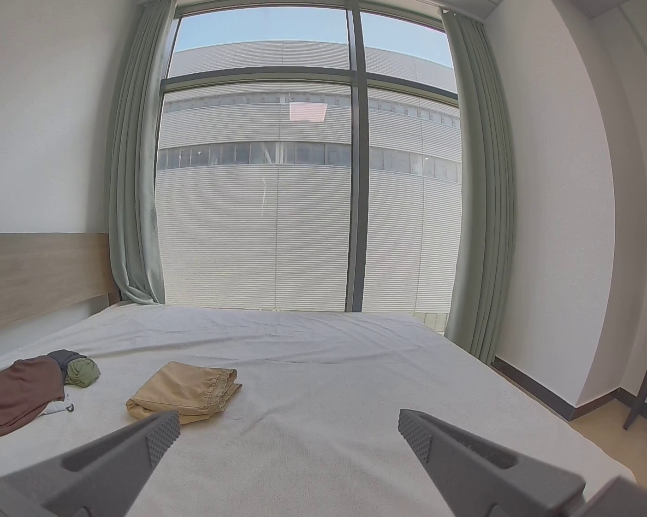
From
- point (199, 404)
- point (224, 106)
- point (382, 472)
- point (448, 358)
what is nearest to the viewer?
point (382, 472)

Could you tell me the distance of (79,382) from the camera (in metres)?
0.406

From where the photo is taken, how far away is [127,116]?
3.788 feet

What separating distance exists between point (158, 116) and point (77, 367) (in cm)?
169.2

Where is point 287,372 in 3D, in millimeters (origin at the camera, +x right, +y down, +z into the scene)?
(-110, 358, 695)

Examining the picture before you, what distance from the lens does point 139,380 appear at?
511 mm

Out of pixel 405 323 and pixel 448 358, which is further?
pixel 405 323

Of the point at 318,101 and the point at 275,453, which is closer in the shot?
the point at 275,453

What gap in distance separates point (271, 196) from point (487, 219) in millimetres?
1471

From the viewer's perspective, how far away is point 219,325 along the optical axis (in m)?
1.072

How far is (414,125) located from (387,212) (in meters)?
0.722

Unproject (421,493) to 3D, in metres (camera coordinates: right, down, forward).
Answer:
(0.186, 0.386, 0.279)

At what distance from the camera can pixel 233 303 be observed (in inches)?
60.05

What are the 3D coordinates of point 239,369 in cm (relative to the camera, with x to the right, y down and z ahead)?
(-26.5, 35.1, 67.5)

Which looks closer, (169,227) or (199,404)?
(199,404)

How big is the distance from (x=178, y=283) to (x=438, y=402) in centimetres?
160.7

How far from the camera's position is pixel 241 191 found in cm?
153.0

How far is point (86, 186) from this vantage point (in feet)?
3.375

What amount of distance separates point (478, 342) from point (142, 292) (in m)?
2.341

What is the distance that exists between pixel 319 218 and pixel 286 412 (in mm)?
1305

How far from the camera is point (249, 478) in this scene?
0.962 feet

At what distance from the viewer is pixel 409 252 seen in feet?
5.262

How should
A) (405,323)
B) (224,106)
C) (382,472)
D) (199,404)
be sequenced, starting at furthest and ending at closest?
1. (224,106)
2. (405,323)
3. (199,404)
4. (382,472)
